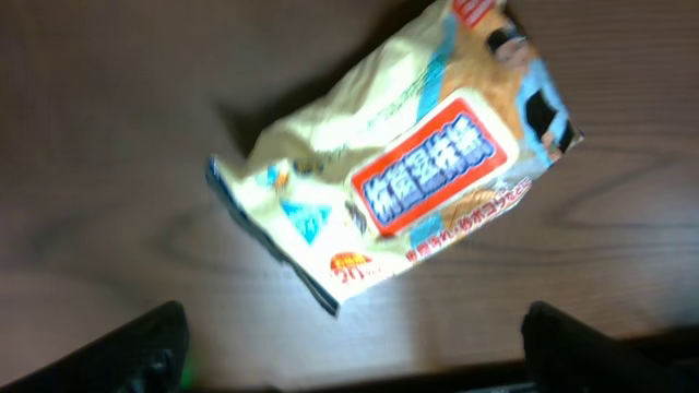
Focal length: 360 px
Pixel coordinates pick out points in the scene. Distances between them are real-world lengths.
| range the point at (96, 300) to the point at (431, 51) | 11.5 inches |
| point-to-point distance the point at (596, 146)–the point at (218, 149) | 10.8 inches |
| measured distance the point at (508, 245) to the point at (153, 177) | 10.7 inches |
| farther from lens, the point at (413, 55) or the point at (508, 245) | the point at (508, 245) |
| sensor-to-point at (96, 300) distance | 10.5 inches |
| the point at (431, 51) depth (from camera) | 7.2 inches |
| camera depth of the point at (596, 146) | 10.5 inches |
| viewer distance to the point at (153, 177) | 9.3 inches |
